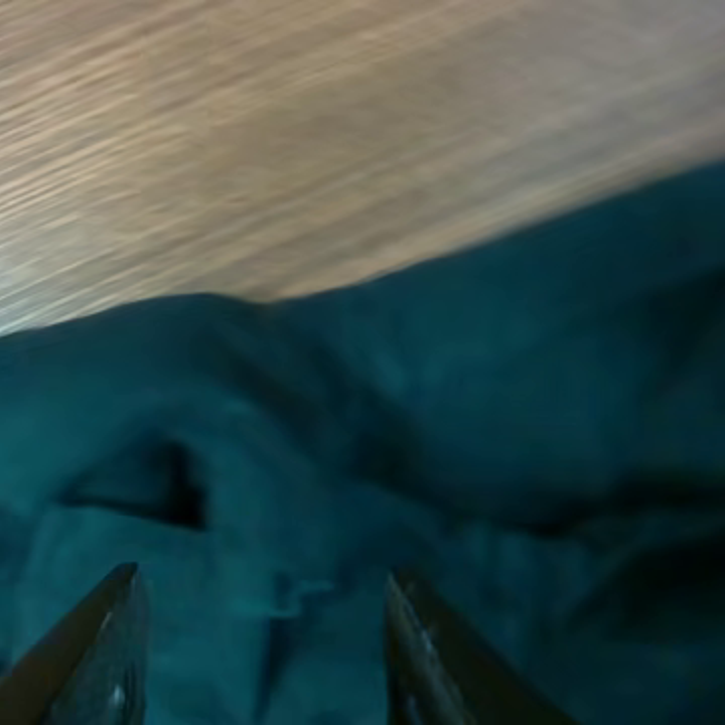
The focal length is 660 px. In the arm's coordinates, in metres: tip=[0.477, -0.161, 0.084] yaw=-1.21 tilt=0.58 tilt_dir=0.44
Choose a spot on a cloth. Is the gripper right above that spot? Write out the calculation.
Cloth: at (581, 419)
Going straight down, the gripper lands at: (282, 521)
Offset right in the image ≈ 0.086 m
Offset up in the image ≈ 0.030 m
Image right, in the arm's axes = (cos(yaw), sin(yaw)) = (cos(-1.21), sin(-1.21)) = (0.353, -0.936)
Image up, in the arm's axes = (-sin(yaw), cos(yaw)) = (0.936, 0.353)
Move = offset right × image right + offset up × image up = 0.086 × (0.353, -0.936) + 0.030 × (0.936, 0.353) = (0.058, -0.070) m
Target = tip + move = (0.477, -0.161) + (0.058, -0.070) = (0.535, -0.231) m
Distance to move = √(0.058² + (-0.070)²) = 0.091 m
Lined up (within 0.02 m)? 0.091 ≥ 0.02, so no
